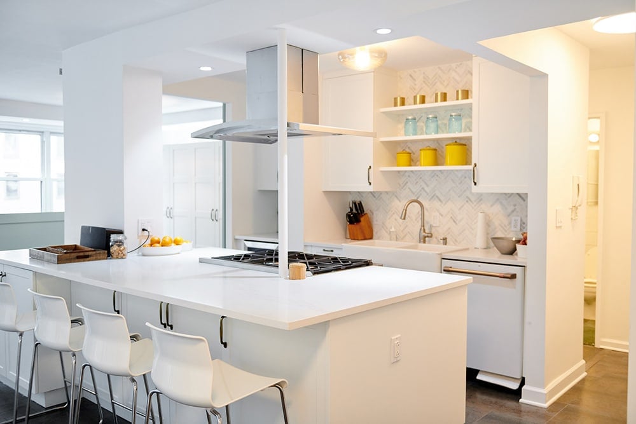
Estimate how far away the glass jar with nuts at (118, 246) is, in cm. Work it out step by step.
Opposite edges: (118, 233), (118, 259)
True span: about 16.3 cm
Apparent span = 259 - 233 = 26 px
Focal length: about 560 px
Depth = focal length * true span / apparent span = 560 * 16.3 / 26 = 351.1 cm
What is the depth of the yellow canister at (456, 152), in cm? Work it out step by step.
Opposite edges: (456, 141), (456, 165)
True span: about 19.6 cm
Apparent span = 165 - 141 = 24 px
Depth = focal length * true span / apparent span = 560 * 19.6 / 24 = 457.3 cm
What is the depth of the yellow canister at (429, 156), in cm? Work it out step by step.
Opposite edges: (428, 146), (428, 166)
True span: about 16.8 cm
Apparent span = 166 - 146 = 20 px
Depth = focal length * true span / apparent span = 560 * 16.8 / 20 = 470.4 cm
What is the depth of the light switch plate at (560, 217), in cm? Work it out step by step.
Opposite edges: (559, 208), (558, 228)
True span: about 13.6 cm
Apparent span = sqrt((559 - 558)^2 + (228 - 208)^2) = 20 px
Depth = focal length * true span / apparent span = 560 * 13.6 / 20 = 380.8 cm
